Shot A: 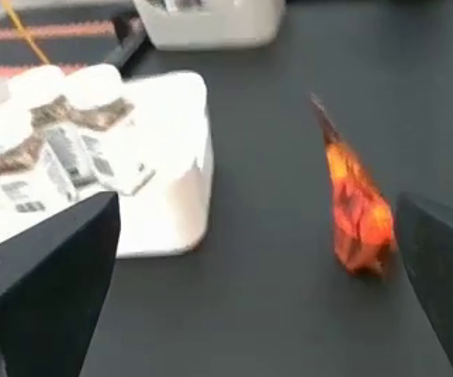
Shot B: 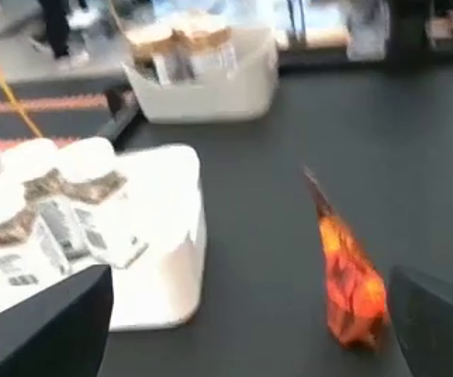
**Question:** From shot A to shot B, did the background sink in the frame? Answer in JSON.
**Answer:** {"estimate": "yes"}

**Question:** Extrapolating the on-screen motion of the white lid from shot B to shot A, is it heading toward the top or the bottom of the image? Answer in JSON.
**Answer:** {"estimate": "the top"}

